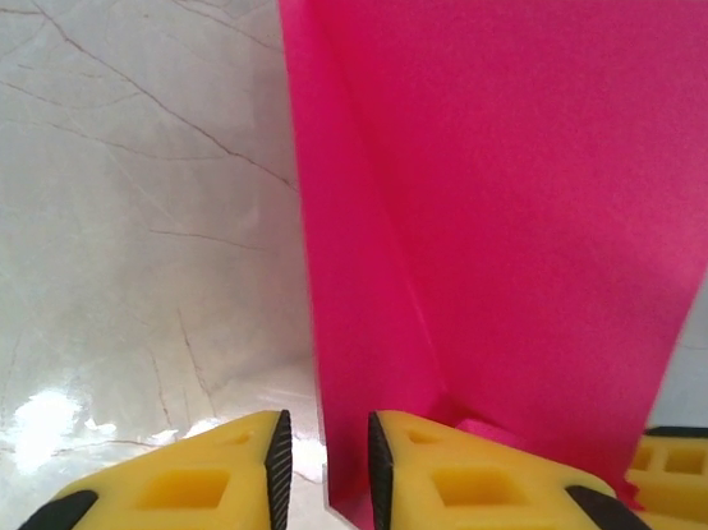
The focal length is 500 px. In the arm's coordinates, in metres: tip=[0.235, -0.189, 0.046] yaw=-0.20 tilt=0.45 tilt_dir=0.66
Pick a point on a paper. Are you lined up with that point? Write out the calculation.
Paper: at (520, 162)
Going straight down, the gripper lands at: (290, 378)
Offset right in the image ~ 0.043 m
Offset up in the image ~ 0.051 m
Image right, in the arm's axes = (cos(yaw), sin(yaw)) = (cos(-0.20), sin(-0.20)) = (0.980, -0.199)
Image up, in the arm's axes = (-sin(yaw), cos(yaw)) = (0.199, 0.980)
Move = offset right * image right + offset up * image up = 0.043 * (0.980, -0.199) + 0.051 * (0.199, 0.980) = (0.052, 0.041) m
Goal = tip + move = (0.235, -0.189) + (0.052, 0.041) = (0.287, -0.148) m
Length of the move = sqrt(0.052**2 + 0.041**2) = 0.066 m
Lined up (within 0.02 m)? 0.066 >= 0.02, so no
